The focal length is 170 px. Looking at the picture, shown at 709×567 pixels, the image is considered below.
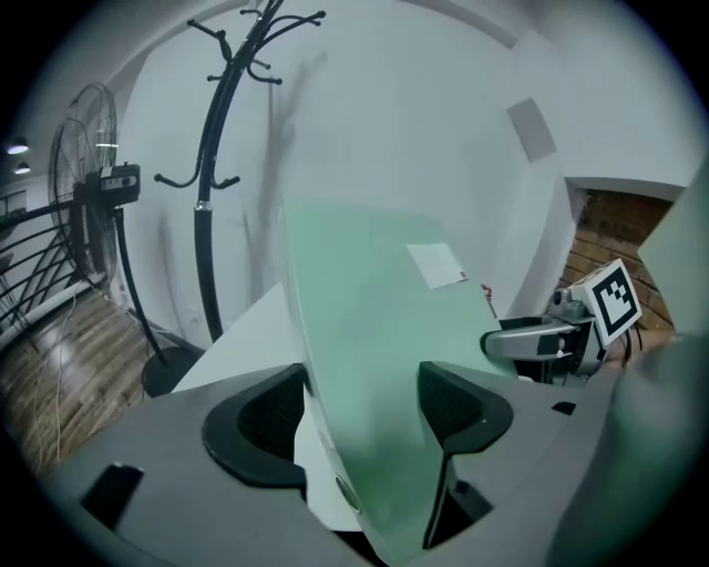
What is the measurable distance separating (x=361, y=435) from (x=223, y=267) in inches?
31.19

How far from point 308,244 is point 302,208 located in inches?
1.36

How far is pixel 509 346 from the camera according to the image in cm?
12.0

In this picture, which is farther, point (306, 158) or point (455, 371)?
point (306, 158)

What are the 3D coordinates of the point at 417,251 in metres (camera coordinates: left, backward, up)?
(-0.050, -0.137, 0.025)

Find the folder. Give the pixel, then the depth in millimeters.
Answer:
(377, 343), 91 millimeters

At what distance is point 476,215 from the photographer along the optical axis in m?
0.525

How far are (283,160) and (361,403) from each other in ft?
2.187

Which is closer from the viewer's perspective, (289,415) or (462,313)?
(289,415)

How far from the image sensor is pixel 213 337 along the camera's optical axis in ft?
1.561

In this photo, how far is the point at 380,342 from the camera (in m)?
0.092

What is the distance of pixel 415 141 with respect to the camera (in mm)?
444

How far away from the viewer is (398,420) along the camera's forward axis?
0.075 metres

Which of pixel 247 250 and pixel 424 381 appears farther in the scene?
pixel 247 250

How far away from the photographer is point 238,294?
63.8cm

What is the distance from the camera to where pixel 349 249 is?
4.48 inches

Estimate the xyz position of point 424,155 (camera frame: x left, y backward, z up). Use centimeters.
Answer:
(-22.2, -46.2, 42.4)

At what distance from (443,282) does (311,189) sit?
1.756 ft
